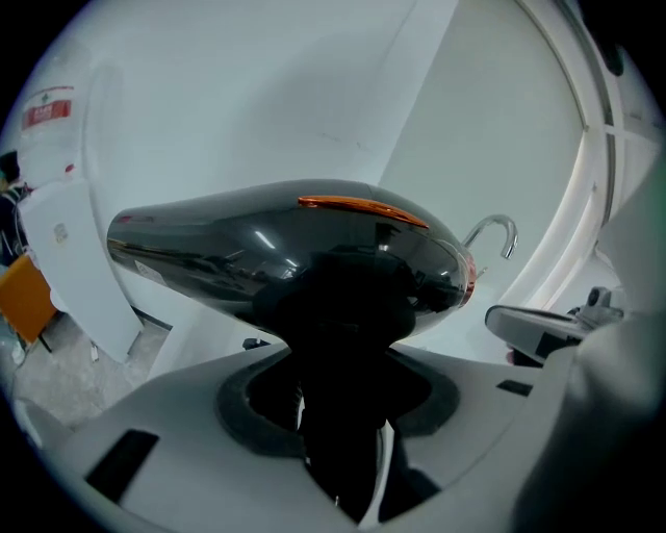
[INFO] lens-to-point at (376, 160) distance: 28.0 cm
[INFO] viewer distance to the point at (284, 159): 26.5 cm
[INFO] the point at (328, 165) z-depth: 27.9 cm
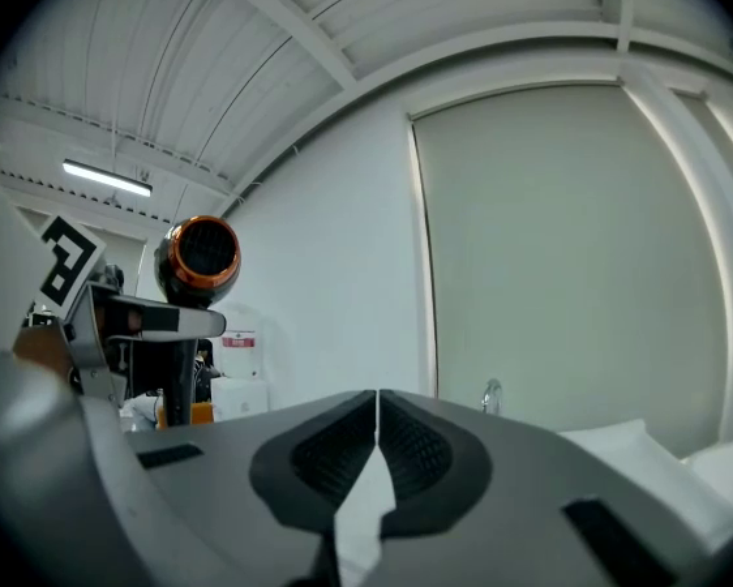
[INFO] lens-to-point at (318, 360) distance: 91.0 cm
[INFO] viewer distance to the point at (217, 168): 158.1 cm
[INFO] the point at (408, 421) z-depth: 7.5 cm
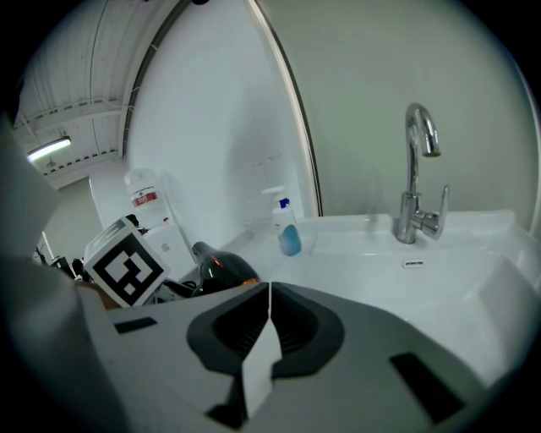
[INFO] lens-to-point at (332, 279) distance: 21.0 cm
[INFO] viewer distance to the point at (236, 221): 53.2 cm
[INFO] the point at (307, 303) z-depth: 6.9 cm
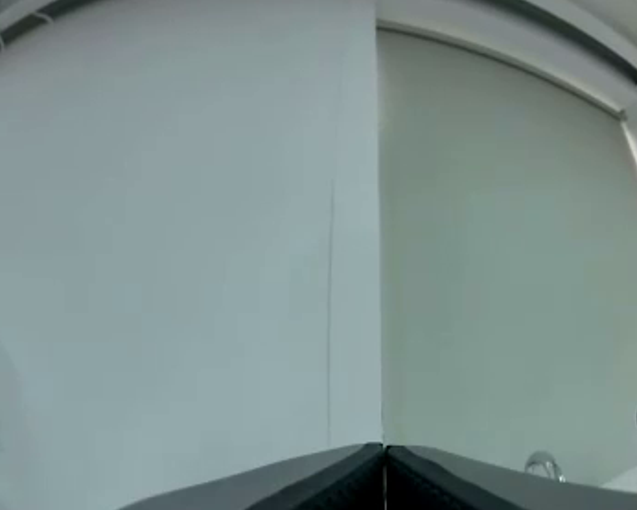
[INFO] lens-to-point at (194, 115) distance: 62.0 cm
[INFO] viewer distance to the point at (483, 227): 69.1 cm
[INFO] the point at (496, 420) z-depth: 51.1 cm
